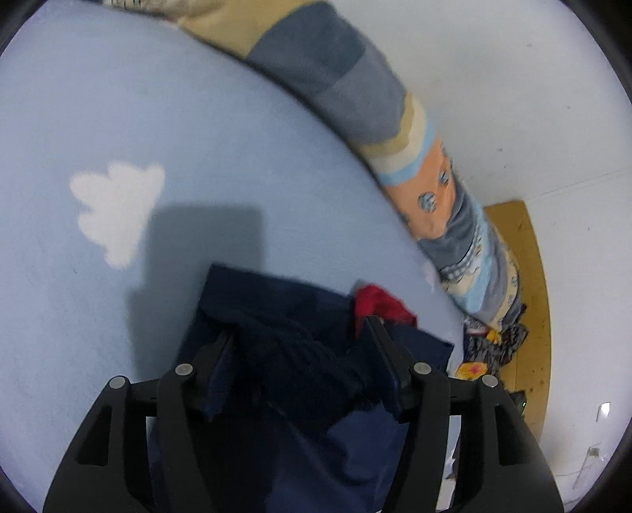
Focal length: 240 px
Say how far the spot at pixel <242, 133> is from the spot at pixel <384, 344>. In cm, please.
About 24.4 cm, straight-line.
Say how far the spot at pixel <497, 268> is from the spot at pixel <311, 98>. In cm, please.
About 80.9 cm, straight-line.
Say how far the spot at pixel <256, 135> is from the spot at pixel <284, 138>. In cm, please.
About 4.4 cm, straight-line.
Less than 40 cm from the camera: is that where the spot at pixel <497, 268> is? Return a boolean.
false
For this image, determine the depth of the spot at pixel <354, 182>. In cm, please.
36.8 cm, roughly.
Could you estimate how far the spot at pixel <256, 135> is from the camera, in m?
Estimated at 0.247 m.
